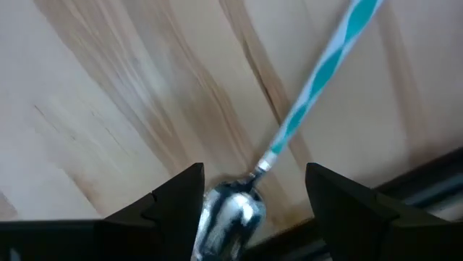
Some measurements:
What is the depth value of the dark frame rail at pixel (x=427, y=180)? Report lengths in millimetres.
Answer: 152
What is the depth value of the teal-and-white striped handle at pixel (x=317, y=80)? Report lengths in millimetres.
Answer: 140
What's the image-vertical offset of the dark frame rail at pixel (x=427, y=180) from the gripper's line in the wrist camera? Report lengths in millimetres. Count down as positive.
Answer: 26
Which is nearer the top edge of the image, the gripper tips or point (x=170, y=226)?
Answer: the gripper tips
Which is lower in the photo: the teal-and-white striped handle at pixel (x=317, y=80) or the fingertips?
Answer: the fingertips
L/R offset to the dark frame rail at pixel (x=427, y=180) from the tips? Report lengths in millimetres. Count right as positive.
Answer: 117
